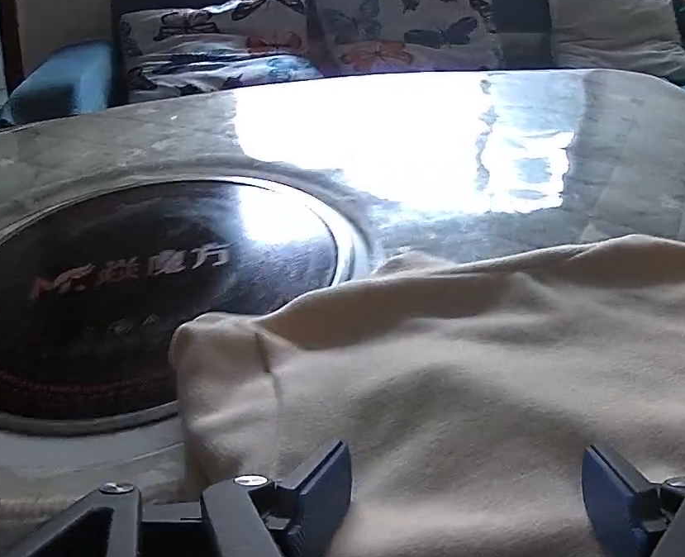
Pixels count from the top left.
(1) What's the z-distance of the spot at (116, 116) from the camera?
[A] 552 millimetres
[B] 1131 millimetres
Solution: A
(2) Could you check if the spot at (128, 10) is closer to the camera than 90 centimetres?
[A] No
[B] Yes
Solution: A
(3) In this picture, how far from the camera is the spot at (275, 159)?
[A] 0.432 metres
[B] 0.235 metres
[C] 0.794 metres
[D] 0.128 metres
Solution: A
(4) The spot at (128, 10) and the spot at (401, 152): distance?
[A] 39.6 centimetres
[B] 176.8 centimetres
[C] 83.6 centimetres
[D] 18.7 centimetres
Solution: B
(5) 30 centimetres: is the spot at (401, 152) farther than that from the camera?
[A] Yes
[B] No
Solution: A
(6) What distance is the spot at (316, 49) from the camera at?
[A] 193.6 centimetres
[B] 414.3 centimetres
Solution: A
